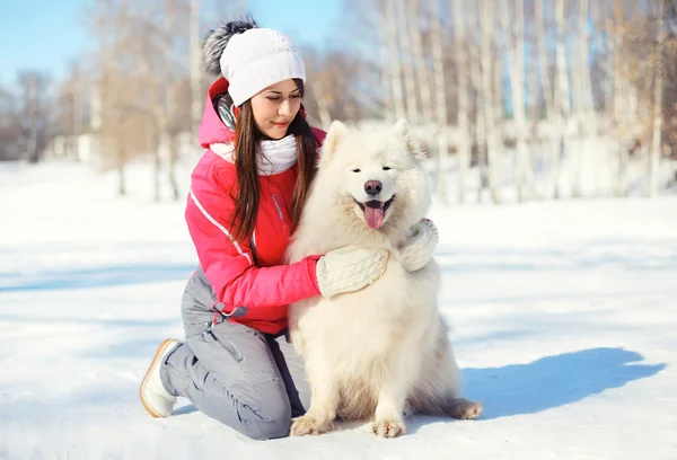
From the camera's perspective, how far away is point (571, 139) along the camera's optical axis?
20.7 m

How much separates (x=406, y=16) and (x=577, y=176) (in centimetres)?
754

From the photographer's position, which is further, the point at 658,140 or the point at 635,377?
the point at 658,140

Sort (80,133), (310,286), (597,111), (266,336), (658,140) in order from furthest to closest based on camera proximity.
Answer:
(80,133) > (597,111) > (658,140) > (266,336) > (310,286)

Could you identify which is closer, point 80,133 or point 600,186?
point 600,186

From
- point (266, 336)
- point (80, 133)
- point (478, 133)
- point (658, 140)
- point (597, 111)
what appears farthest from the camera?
point (80, 133)

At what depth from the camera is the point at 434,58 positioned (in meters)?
17.5

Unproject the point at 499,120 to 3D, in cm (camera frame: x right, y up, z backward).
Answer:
(467, 320, -1691)

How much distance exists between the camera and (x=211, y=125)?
2480 mm

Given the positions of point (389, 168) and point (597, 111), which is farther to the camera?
point (597, 111)

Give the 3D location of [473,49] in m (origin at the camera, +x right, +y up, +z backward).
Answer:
(4.02, 5.40, -17.36)

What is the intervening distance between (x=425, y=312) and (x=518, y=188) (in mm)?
15754

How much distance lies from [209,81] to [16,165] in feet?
85.7

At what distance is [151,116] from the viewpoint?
20.2 meters

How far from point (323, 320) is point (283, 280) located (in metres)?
0.22

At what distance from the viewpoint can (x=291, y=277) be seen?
2217mm

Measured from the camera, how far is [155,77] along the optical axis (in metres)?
19.5

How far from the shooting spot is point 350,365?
7.49 ft

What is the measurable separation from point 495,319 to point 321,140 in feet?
7.88

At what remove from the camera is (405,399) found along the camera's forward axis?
2488 mm

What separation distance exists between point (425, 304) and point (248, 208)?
2.62 ft

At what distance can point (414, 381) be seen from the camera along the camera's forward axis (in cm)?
248

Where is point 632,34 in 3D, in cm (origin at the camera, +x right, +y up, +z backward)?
(783, 521, -1550)
